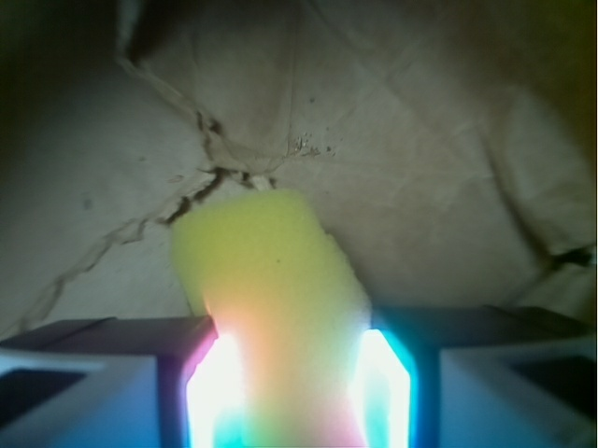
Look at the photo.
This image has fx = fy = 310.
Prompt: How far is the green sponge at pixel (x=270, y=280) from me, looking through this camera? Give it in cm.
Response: Roughly 7.8 cm.

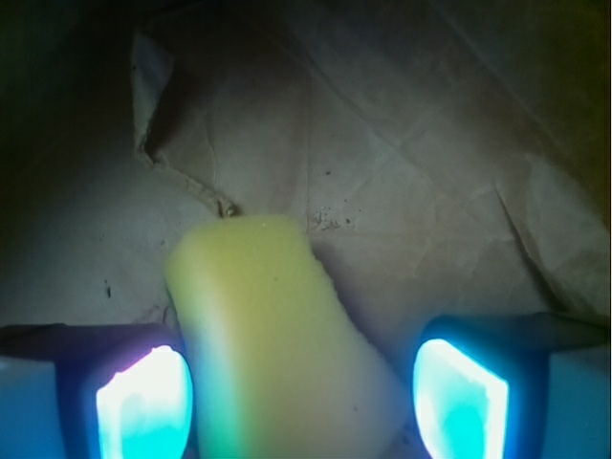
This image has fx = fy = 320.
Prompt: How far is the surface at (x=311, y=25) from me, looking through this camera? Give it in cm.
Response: Roughly 8.6 cm.

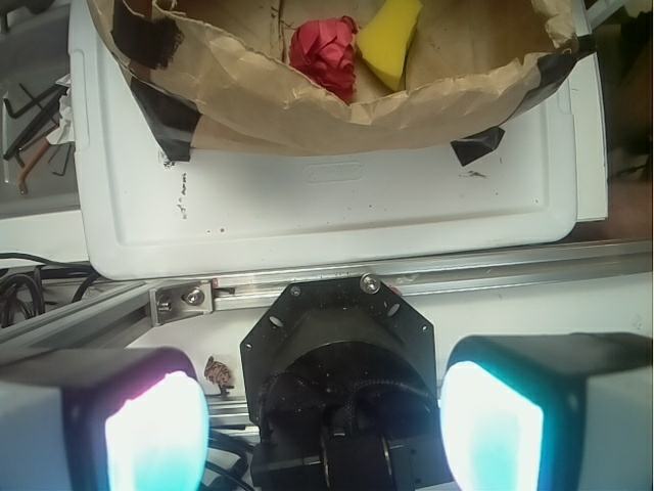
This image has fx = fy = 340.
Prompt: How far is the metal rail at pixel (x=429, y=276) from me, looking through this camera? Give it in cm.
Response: Roughly 28.3 cm.

